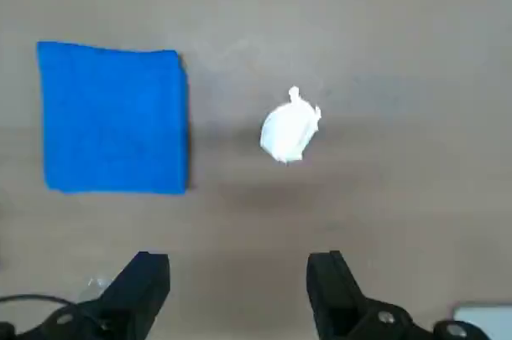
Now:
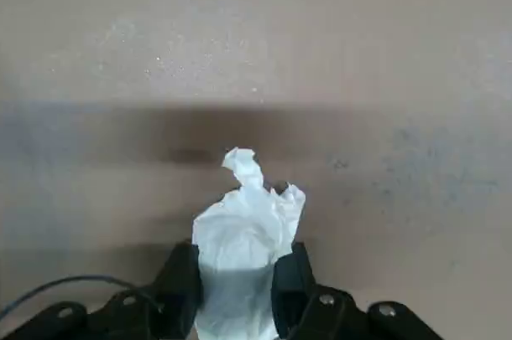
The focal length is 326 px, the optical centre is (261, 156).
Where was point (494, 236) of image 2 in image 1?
[401, 124]
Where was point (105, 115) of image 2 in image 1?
[237, 76]
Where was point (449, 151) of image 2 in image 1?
[376, 86]
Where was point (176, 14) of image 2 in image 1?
[263, 37]
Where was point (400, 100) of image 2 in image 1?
[353, 65]
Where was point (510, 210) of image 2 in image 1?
[408, 112]
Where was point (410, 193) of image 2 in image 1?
[360, 105]
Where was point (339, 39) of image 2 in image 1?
[325, 42]
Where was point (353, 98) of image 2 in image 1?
[333, 65]
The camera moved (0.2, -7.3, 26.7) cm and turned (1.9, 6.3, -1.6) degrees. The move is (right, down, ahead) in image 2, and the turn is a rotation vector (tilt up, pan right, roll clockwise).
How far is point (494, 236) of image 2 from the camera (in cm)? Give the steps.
In image 1: (401, 124)
Lens distortion: small
Corrected for the turn = (401, 124) rotated by (-1.9, -6.3, 1.6) degrees = (361, 139)
Shift in x = 361 - 494 = -133 px
Pixels from centre = 361 - 261 = 100 px
Depth = (focal length × move right - pixels from centre × move ahead) / shift = (326 × 0.2 - 100 × 26.7) / (-133) = (65.2 - 2670) / (-133) = -2604.8 / (-133) = 19.6 cm
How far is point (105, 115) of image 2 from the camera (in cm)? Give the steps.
In image 1: (237, 76)
Lens distortion: small
Corrected for the turn = (237, 76) rotated by (-1.9, -6.3, 1.6) degrees = (203, 85)
Shift in x = 203 - 105 = 98 px
Pixels from centre = 203 - 261 = -58 px
Depth = (focal length × move right - pixels from centre × move ahead) / shift = (326 × 0.2 - (-58) × 26.7) / 98 = (65.2 - (-1548.6)) / 98 = 1613.8 / 98 = 16.5 cm
